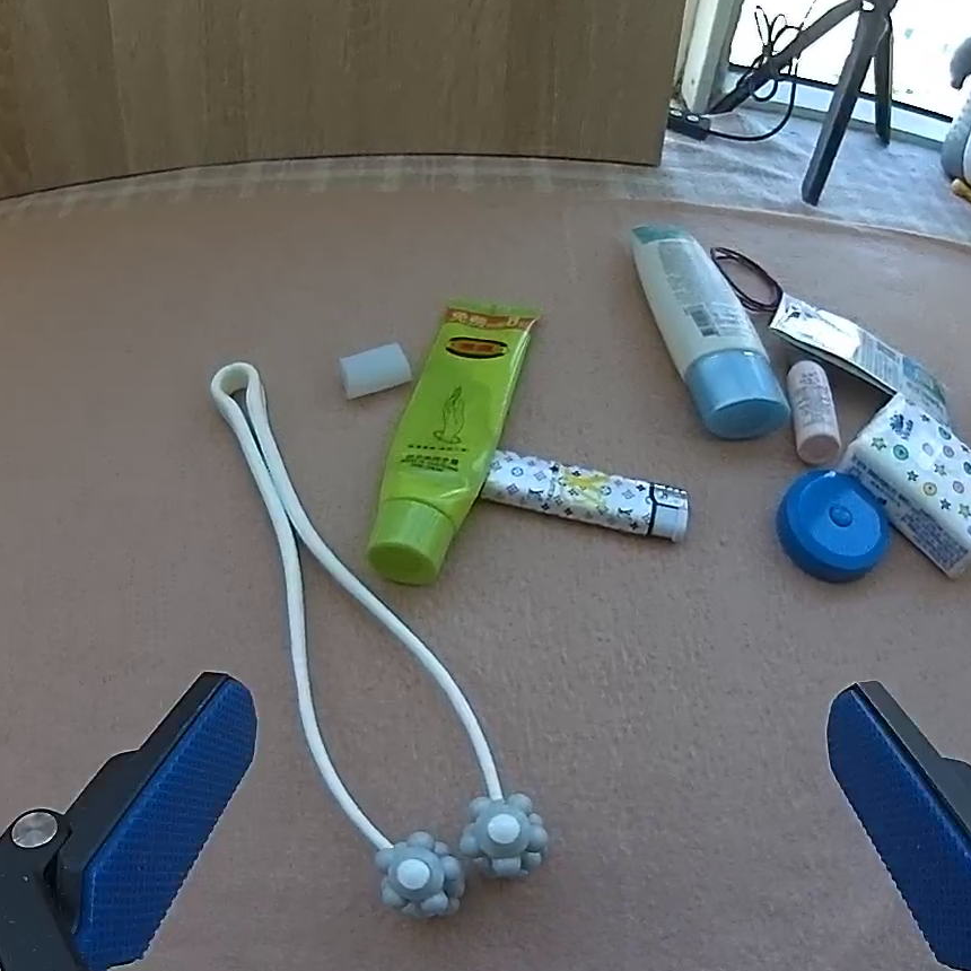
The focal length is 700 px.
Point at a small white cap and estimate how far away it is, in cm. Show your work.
Position in the image: (373, 370)
Opposite edges: (341, 381), (408, 360)
Apparent size = sqrt((408 - 341)^2 + (381 - 360)^2) = 70 px
True size: about 3.1 cm
Distance = focal length * true size / apparent size = 700 * 3.1 / 70 = 31.0 cm
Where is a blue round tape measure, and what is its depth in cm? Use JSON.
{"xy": [831, 527], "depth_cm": 26.9}
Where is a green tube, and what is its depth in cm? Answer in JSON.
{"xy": [448, 431], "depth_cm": 28.0}
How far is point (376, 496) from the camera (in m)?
0.274
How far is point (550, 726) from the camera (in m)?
0.227
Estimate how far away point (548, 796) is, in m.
0.213
